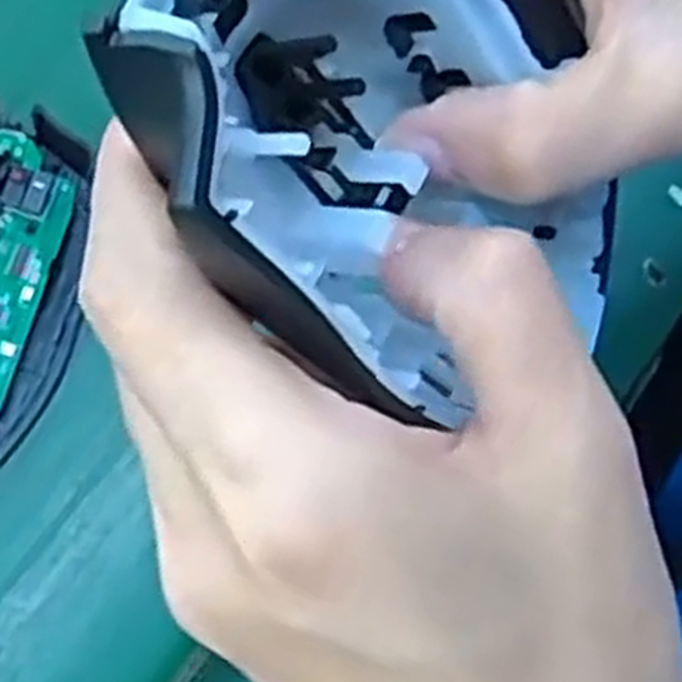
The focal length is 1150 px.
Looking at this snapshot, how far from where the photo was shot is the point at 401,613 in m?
0.16

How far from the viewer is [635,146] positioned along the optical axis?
18.7cm

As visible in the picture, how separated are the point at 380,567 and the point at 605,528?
0.04 metres

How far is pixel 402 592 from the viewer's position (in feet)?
0.51

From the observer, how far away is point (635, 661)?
172mm

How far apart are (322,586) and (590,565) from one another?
4.0 centimetres

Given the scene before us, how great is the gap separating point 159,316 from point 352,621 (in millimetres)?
48

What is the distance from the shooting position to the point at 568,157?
0.601 ft

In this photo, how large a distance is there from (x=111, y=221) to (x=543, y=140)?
2.69 inches

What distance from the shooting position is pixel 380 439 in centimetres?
16.2

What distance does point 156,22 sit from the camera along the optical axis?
0.461ft

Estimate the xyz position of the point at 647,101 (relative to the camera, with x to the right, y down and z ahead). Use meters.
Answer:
(0.049, -0.039, 0.185)

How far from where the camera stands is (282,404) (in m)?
0.16

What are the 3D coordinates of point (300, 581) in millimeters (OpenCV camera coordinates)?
(-6, 32, 157)

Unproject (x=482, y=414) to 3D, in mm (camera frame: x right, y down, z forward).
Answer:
(21, 11, 174)

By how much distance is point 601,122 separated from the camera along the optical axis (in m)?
0.18

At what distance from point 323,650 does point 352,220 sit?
0.07 m
